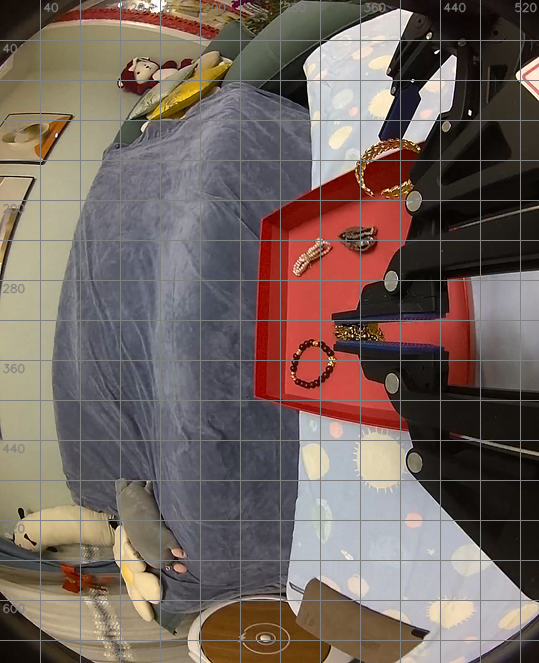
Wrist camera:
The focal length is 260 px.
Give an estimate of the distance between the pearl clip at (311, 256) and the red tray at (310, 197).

About 7.3 centimetres

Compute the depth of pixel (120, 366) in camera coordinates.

About 86.5 centimetres

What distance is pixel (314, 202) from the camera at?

About 28.2 centimetres

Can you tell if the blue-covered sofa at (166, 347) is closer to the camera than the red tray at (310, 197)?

No

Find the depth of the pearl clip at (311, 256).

About 30.3 centimetres

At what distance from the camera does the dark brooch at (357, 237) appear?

About 25.2 centimetres

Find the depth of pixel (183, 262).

About 70.7 centimetres

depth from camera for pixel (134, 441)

About 88.9 centimetres

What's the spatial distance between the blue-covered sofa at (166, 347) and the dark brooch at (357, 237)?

About 66.2 centimetres

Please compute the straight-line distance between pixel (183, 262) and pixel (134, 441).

About 76.9 centimetres

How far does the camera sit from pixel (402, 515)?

About 18.3 centimetres

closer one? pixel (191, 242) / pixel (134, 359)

Pixel (191, 242)

